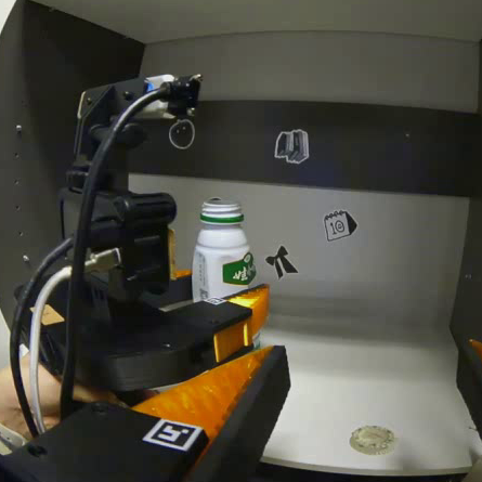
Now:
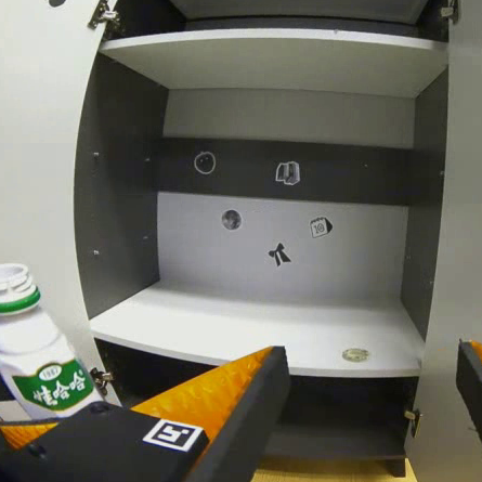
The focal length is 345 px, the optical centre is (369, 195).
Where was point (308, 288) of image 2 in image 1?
[318, 313]
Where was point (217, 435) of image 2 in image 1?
on the gripper
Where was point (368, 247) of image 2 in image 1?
[408, 256]
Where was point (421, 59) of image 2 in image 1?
out of view
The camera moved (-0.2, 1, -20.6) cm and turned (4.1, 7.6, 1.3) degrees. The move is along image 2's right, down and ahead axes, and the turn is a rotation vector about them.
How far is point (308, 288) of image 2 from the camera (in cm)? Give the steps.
Same point in image 1: (318, 313)
Lens distortion: too large to triangulate
Depth ≈ 61.4 cm
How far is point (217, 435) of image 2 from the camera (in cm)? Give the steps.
Same point in image 1: it moves with the camera, so can't triangulate
Depth ≈ 6.9 cm
